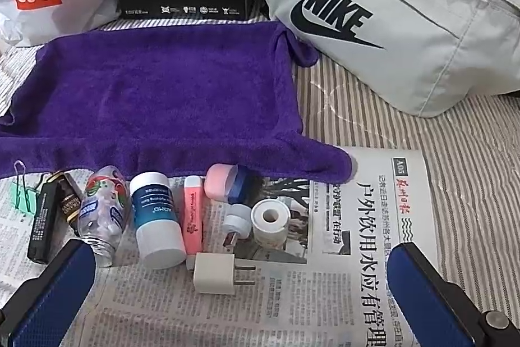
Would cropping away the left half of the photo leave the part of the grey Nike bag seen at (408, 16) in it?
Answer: yes
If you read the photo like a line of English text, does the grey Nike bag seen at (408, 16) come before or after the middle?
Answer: after
